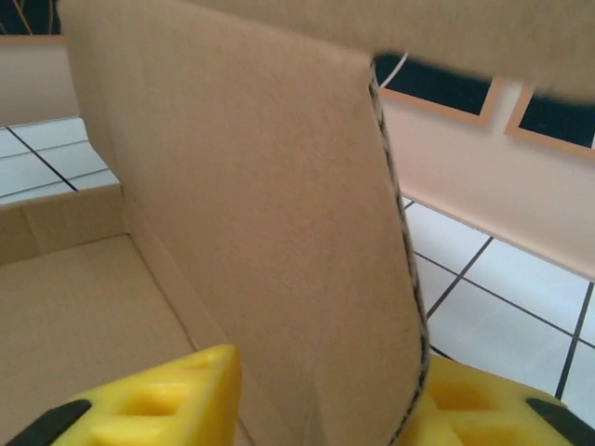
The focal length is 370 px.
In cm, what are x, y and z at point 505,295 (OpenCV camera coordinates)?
(19.1, 6.3, 33.5)

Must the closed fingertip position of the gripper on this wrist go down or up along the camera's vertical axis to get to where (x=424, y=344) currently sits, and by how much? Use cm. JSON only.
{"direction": "up", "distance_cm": 1.7}

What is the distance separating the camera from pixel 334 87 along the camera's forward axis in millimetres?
58

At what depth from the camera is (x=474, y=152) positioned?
1.421 feet

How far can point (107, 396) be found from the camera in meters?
0.066

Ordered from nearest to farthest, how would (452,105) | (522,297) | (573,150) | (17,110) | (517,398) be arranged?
(517,398) < (522,297) < (573,150) < (452,105) < (17,110)

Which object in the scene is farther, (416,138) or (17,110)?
(17,110)

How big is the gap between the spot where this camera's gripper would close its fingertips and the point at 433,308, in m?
0.250

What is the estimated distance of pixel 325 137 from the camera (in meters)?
0.063

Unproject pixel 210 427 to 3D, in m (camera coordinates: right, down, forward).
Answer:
(-0.016, 0.036, 0.066)

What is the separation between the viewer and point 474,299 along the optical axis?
0.326 meters

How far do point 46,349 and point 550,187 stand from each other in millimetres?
483

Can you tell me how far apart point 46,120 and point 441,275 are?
642 mm

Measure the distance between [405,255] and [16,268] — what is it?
350 mm

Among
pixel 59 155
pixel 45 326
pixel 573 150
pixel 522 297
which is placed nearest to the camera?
pixel 45 326

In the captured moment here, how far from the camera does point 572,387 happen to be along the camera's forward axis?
260 millimetres

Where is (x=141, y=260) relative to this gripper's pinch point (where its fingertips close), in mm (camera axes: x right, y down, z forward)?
(-136, -5, 222)

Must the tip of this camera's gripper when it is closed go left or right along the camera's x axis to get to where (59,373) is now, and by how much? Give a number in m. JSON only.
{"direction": "left", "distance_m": 0.152}

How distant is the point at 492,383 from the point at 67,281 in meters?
0.316

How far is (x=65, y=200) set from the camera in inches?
12.01

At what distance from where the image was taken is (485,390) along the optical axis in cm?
6.6

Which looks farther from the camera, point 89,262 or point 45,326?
point 89,262

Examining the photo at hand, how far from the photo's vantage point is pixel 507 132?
0.403 metres

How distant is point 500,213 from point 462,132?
10.7 cm

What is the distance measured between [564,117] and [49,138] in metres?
0.634

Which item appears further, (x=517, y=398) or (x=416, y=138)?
(x=416, y=138)

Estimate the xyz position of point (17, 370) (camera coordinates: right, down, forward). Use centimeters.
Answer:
(-17.7, 9.1, 23.0)
